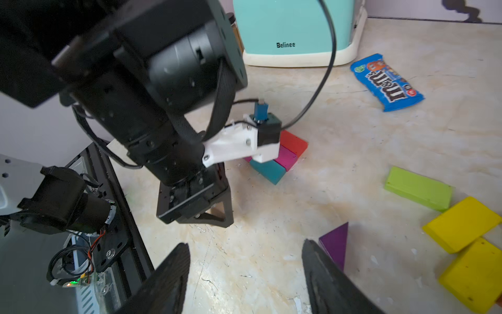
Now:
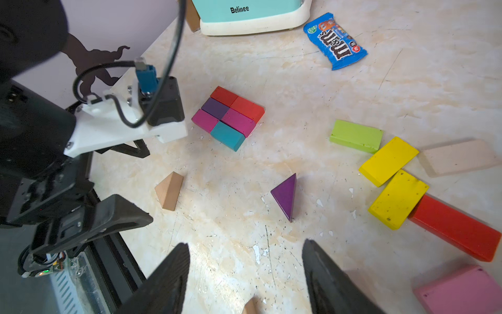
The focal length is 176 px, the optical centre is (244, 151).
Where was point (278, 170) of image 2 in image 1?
[323, 213]
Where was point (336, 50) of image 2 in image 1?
[388, 92]
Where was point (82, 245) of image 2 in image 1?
[111, 260]
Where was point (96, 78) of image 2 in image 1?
hidden
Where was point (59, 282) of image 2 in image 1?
[83, 296]
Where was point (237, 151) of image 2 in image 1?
[276, 185]
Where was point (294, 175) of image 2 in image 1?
[347, 223]
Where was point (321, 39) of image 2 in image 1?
[371, 79]
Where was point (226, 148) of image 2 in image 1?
[265, 179]
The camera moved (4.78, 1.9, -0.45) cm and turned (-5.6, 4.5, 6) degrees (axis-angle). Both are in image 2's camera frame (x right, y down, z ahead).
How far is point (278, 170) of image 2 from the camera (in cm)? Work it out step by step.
In image 1: (323, 213)
Lens distortion: small
Corrected for the turn = (323, 213) rotated by (5.6, -4.5, -6) degrees = (310, 185)
Disparity in x = 310 - 278 = 32 px
Pixels from centre = 310 - 244 = 66 px
Depth = (focal length * move right - pixels from centre * move ahead) / disparity = (176 * 4.78 - 66 * (-0.45)) / 32 = (841.28 - (-29.7)) / 32 = 870.98 / 32 = 27.2 cm
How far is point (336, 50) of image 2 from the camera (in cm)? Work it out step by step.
In image 1: (388, 92)
Lens distortion: small, but non-square pixels can throw off triangulation
Depth: about 31.3 cm
